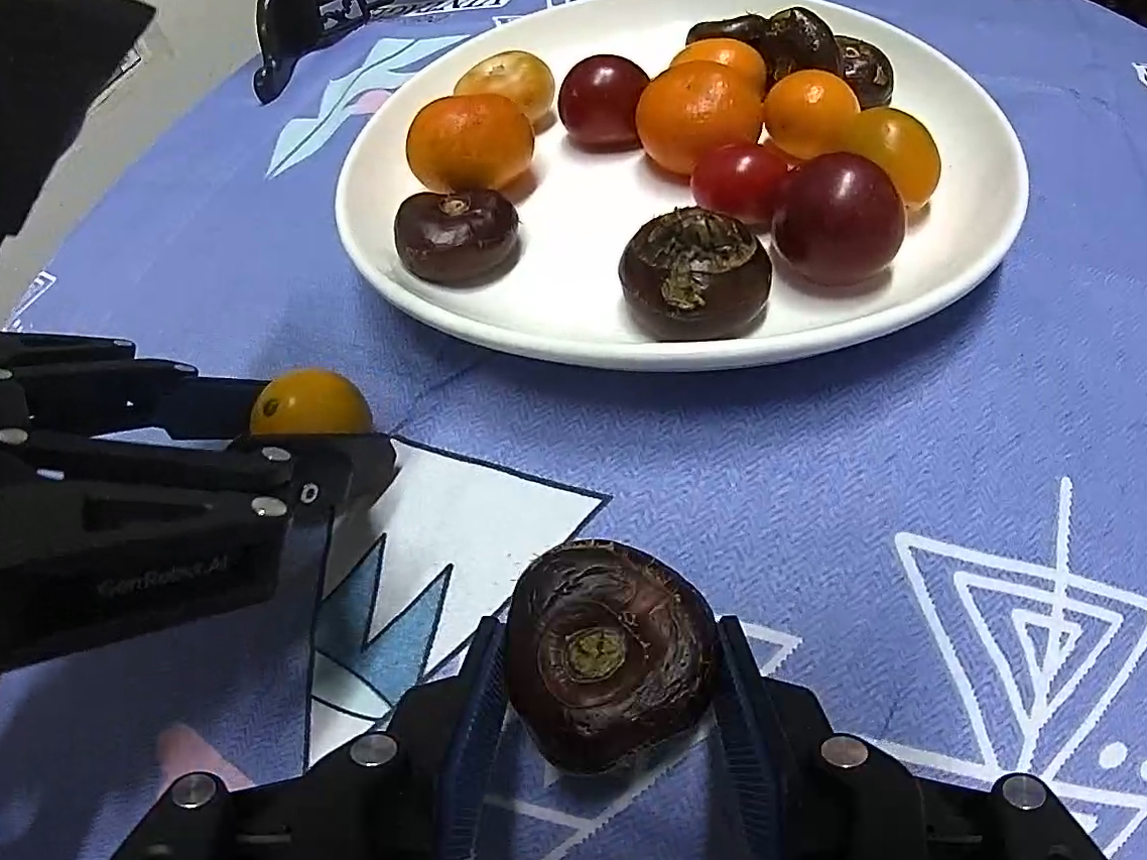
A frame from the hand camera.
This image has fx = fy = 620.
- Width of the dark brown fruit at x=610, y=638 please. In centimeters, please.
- Looks like 4 centimeters.
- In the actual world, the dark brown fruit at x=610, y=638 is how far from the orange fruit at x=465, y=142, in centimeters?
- It comes to 17 centimeters.
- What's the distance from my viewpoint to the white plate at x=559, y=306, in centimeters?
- Around 18 centimeters.
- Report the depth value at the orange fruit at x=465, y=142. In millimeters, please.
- I'd say 183 millimeters.
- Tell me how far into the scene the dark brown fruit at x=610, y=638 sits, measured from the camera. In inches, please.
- 4 inches.
